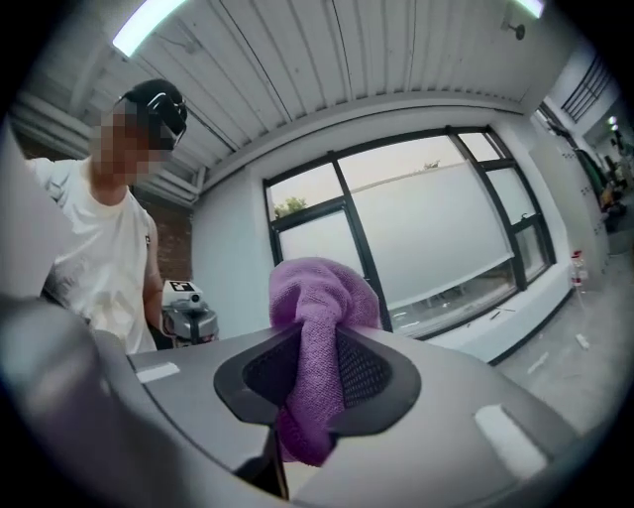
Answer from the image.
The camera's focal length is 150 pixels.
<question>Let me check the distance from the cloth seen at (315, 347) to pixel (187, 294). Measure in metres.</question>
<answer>0.33 metres</answer>
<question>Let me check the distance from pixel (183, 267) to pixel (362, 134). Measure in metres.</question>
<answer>2.67 metres</answer>
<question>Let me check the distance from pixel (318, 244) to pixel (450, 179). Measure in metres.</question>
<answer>1.67 metres</answer>
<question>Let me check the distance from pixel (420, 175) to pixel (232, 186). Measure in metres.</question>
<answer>2.22 metres</answer>
